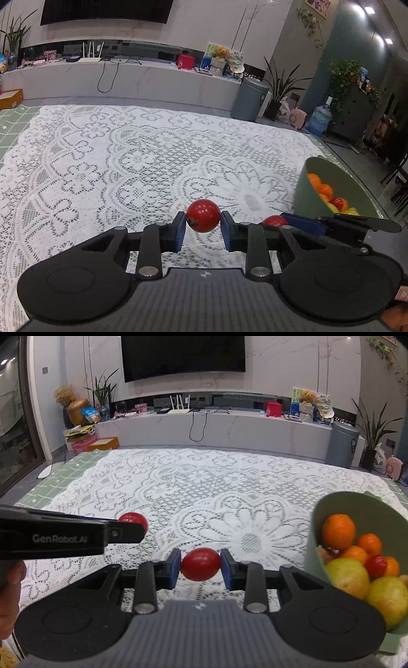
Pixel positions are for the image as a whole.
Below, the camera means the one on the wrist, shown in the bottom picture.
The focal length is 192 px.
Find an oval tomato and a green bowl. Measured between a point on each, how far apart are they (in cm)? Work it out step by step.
Oval tomato: at (200, 563), depth ≈ 13.3 cm
Green bowl: at (331, 504), depth ≈ 19.9 cm
Gap across the image ≈ 17.0 cm
Depth gap = 19.9 − 13.3 = 6.6 cm
Total distance = √(gap across the image² + depth gap²) = √(17.0² + 6.6²) = 18.2 cm
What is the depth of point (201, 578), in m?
0.136
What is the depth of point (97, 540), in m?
0.096
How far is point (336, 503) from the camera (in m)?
0.200
